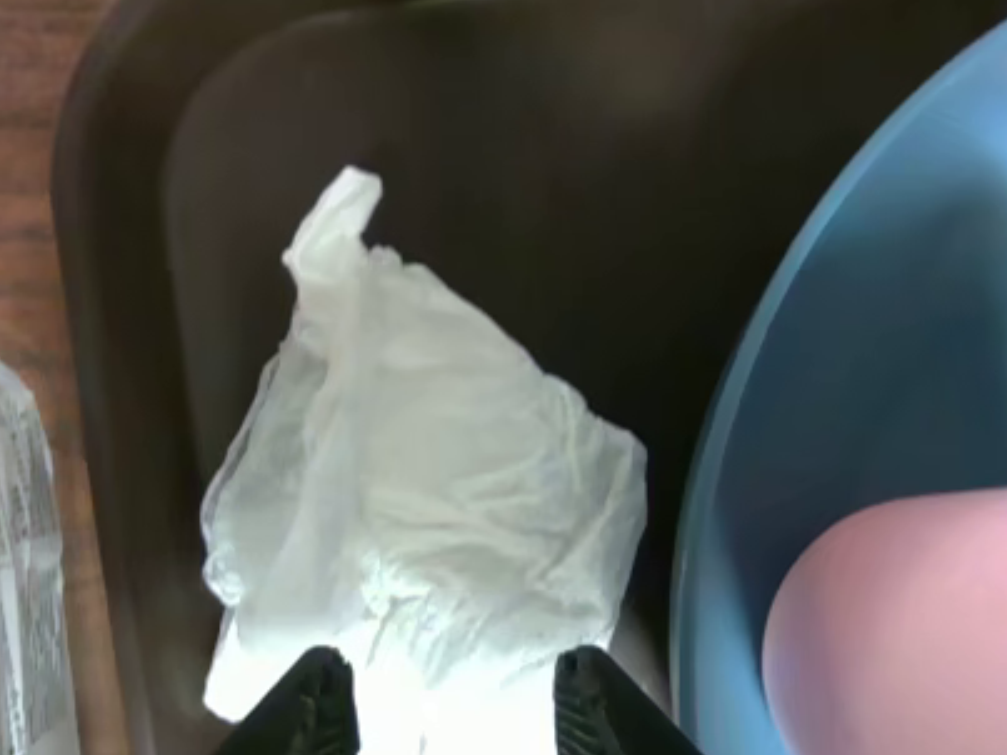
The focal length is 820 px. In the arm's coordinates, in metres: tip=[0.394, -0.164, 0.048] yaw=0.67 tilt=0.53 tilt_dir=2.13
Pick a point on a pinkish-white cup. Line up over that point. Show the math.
Pinkish-white cup: pixel (1003, 646)
Going straight down, the gripper lands at: (427, 632)
Offset right in the image ≈ 0.056 m
Offset up in the image ≈ 0.008 m
Image right, in the arm's axes = (cos(yaw), sin(yaw)) = (cos(0.67), sin(0.67)) = (0.784, 0.621)
Image up, in the arm's axes = (-sin(yaw), cos(yaw)) = (-0.621, 0.784)
Move = offset right × image right + offset up × image up = 0.056 × (0.784, 0.621) + 0.008 × (-0.621, 0.784) = (0.039, 0.041) m
Target = tip + move = (0.394, -0.164) + (0.039, 0.041) = (0.433, -0.123) m
Distance to move = √(0.039² + 0.041²) = 0.057 m
Lined up already (within 0.02 m)? 0.057 ≥ 0.02, so no
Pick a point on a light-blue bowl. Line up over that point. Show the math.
Light-blue bowl: pixel (935, 373)
Going straight down, the gripper lands at: (427, 632)
Offset right in the image ≈ 0.095 m
Offset up in the image ≈ 0.044 m
Image right, in the arm's axes = (cos(yaw), sin(yaw)) = (cos(0.67), sin(0.67)) = (0.784, 0.621)
Image up, in the arm's axes = (-sin(yaw), cos(yaw)) = (-0.621, 0.784)
Move = offset right × image right + offset up × image up = 0.095 × (0.784, 0.621) + 0.044 × (-0.621, 0.784) = (0.047, 0.093) m
Target = tip + move = (0.394, -0.164) + (0.047, 0.093) = (0.441, -0.071) m
Distance to move = √(0.047² + 0.093²) = 0.104 m
Lined up already (within 0.02 m)? 0.104 ≥ 0.02, so no
